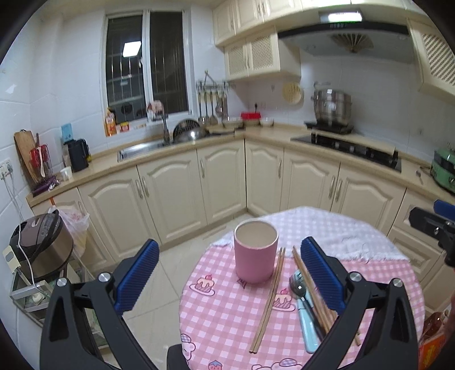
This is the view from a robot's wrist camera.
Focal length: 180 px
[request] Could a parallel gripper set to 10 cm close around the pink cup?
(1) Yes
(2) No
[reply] 1
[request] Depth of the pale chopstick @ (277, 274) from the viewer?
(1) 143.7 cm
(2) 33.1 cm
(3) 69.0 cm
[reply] 2
